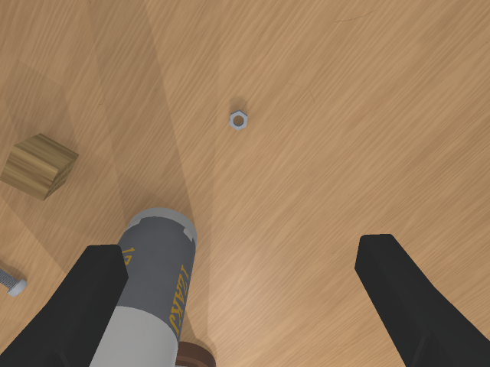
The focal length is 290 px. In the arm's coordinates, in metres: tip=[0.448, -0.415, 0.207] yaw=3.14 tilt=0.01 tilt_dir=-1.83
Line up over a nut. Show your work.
Nut: at (238, 125)
Going straight down, the gripper lands at: (236, 128)
Offset right in the picture ≈ 0.002 m
Offset up in the picture ≈ 0.003 m
Picture right, in the arm's axes = (cos(yaw), sin(yaw)) = (cos(3.14), sin(3.14)) = (-1.000, 0.002)
Picture up, in the arm's axes = (-sin(yaw), cos(yaw)) = (-0.002, -1.000)
Move = offset right · picture right + offset up · picture up = 0.002 · (-1.000, 0.002) + 0.003 · (-0.002, -1.000) = (-0.002, -0.003) m
Target = tip + move = (0.448, -0.415) + (-0.002, -0.003) = (0.446, -0.418) m
Length of the move = √((-0.002)² + (-0.003)²) = 0.004 m
Already lined up (within 0.02 m)? 0.004 < 0.02, so yes
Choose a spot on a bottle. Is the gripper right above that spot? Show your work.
Bottle: at (151, 291)
Going straight down, the gripper lands at: (236, 128)
Offset right in the picture ≈ -0.055 m
Offset up in the picture ≈ -0.073 m
Picture right, in the arm's axes = (cos(yaw), sin(yaw)) = (cos(3.14), sin(3.14)) = (-1.000, 0.002)
Picture up, in the arm's axes = (-sin(yaw), cos(yaw)) = (-0.002, -1.000)
Move = offset right · picture right + offset up · picture up = -0.055 · (-1.000, 0.002) + (-0.073) · (-0.002, -1.000) = (0.055, 0.073) m
Target = tip + move = (0.448, -0.415) + (0.055, 0.073) = (0.503, -0.342) m
Length of the move = √(0.055² + 0.073²) = 0.091 m
Lined up (within 0.02 m)? 0.091 ≥ 0.02, so no
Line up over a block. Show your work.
Block: at (38, 166)
Going straight down, the gripper lands at: (236, 128)
Offset right in the picture ≈ -0.138 m
Offset up in the picture ≈ -0.013 m
Picture right, in the arm's axes = (cos(yaw), sin(yaw)) = (cos(3.14), sin(3.14)) = (-1.000, 0.002)
Picture up, in the arm's axes = (-sin(yaw), cos(yaw)) = (-0.002, -1.000)
Move = offset right · picture right + offset up · picture up = -0.138 · (-1.000, 0.002) + (-0.013) · (-0.002, -1.000) = (0.138, 0.013) m
Target = tip + move = (0.448, -0.415) + (0.138, 0.013) = (0.586, -0.402) m
Length of the move = √(0.138² + 0.013²) = 0.139 m
Already lined up (within 0.02 m)? 0.139 ≥ 0.02, so no
